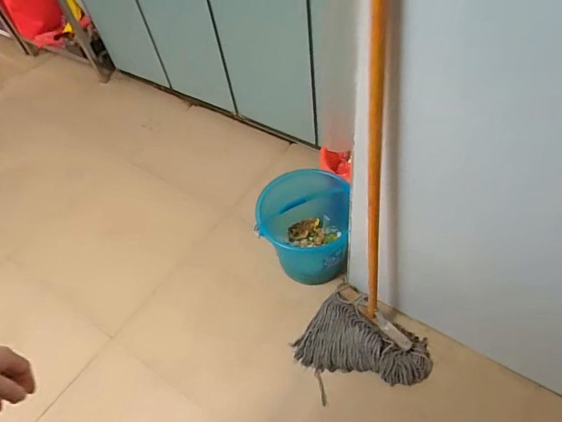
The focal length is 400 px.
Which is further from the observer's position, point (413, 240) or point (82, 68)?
point (82, 68)

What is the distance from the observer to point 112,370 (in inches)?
54.21

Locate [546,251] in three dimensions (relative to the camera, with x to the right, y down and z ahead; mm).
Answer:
(886, 134, 1265)

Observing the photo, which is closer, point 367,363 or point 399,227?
point 367,363

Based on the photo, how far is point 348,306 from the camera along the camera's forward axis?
1.286 m

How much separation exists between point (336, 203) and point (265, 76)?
671mm

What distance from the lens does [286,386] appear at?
1205mm

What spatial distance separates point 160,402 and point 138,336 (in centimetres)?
28.1

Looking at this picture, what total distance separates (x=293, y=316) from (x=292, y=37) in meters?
0.987

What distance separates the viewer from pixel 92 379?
4.412ft

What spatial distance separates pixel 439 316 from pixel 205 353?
2.830 ft

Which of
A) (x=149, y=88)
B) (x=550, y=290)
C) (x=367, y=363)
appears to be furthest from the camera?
(x=149, y=88)

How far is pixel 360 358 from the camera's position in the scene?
1.171 meters

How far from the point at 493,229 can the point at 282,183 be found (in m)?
0.739

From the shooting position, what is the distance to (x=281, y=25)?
143.6cm

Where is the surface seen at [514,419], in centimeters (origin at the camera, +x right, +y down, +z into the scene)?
(64.4, 57.6, 103.8)

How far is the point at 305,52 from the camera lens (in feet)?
4.835

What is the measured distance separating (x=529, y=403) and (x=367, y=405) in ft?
1.471

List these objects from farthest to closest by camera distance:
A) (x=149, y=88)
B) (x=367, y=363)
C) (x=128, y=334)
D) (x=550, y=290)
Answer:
1. (x=149, y=88)
2. (x=128, y=334)
3. (x=550, y=290)
4. (x=367, y=363)

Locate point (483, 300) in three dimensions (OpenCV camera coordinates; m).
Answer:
(0.747, 0.331, 1.407)

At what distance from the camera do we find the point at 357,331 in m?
1.225

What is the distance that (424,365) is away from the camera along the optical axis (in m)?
1.137

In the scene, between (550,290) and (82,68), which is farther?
(82,68)
